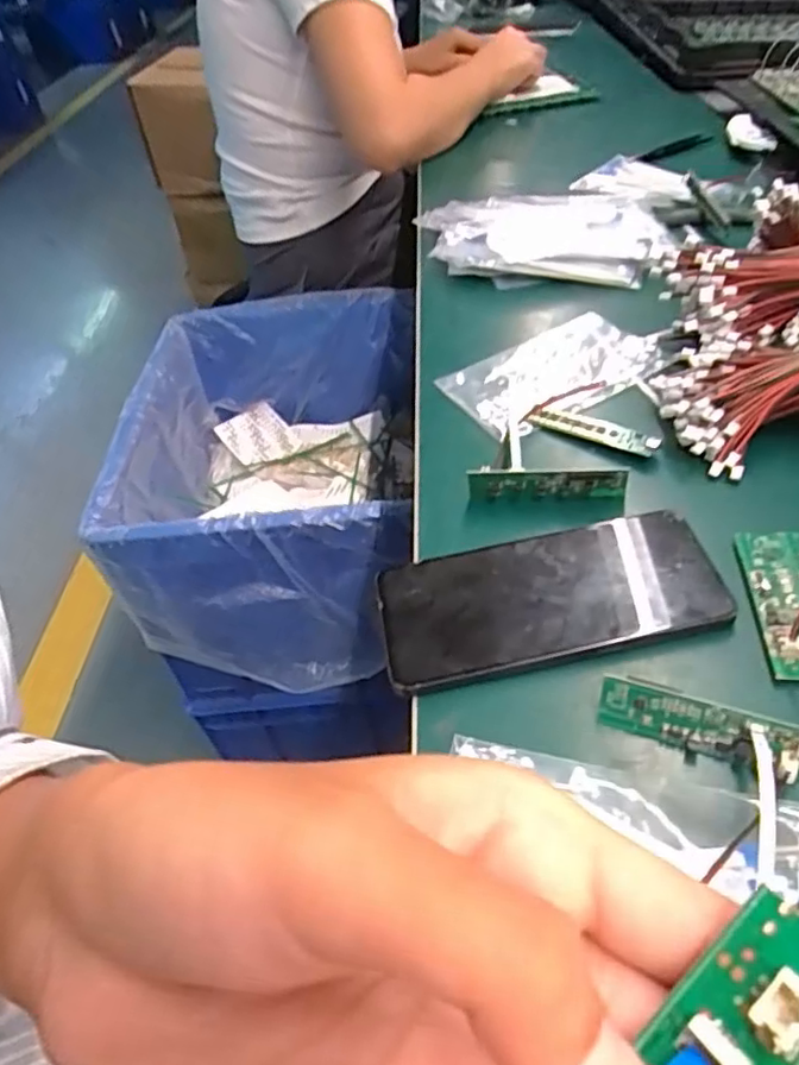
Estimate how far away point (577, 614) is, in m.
0.325
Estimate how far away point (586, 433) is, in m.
0.413
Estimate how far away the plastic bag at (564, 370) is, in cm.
46.5
